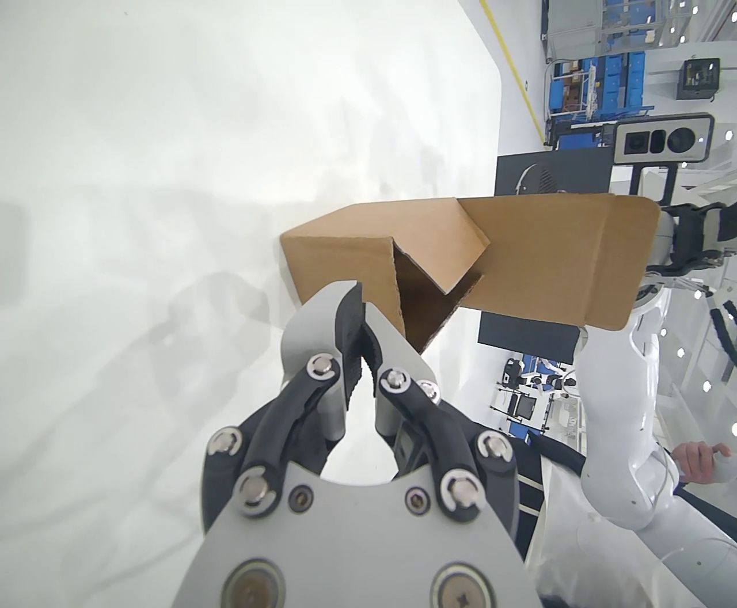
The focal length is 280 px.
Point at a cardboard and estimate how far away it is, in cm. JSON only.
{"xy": [559, 258], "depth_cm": 15.7}
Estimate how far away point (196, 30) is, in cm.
11.3
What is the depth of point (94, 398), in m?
0.10
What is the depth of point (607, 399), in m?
0.32
